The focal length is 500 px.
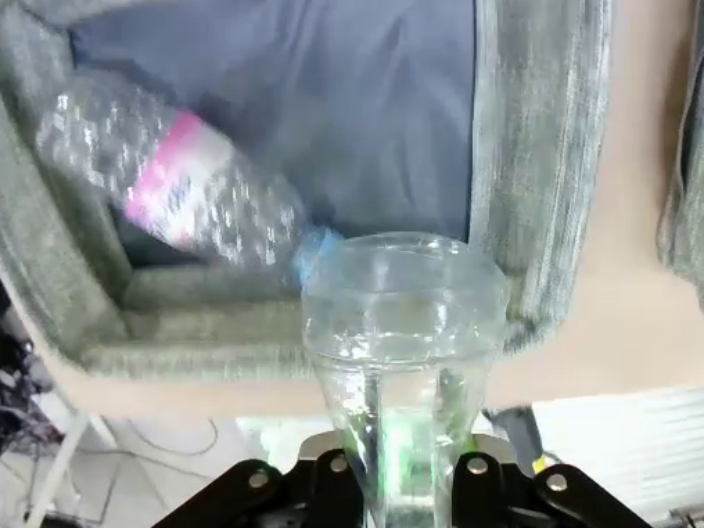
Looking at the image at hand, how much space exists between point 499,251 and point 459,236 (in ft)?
0.080

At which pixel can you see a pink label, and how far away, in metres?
(178, 198), 0.224 metres

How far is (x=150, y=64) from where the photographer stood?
0.235 meters

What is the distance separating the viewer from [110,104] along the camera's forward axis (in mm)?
217

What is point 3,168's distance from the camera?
0.209 meters

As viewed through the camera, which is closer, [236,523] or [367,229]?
[236,523]

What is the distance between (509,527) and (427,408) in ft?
0.104

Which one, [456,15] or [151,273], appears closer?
[456,15]

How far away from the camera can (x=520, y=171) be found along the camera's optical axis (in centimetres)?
24.5

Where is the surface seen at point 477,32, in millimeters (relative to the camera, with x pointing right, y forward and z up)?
(58, 219, 111)

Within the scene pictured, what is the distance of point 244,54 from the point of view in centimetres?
23.3

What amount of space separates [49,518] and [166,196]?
6.485 ft

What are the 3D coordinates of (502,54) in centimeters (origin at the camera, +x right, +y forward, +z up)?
(7.1, 22.1, 10.2)

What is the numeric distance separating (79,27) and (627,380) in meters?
0.441

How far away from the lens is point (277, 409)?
0.377 meters

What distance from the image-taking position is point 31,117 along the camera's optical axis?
0.223 meters

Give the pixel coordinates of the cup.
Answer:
(399, 345)

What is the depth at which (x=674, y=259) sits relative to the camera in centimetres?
26.9

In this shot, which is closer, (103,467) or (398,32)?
(398,32)
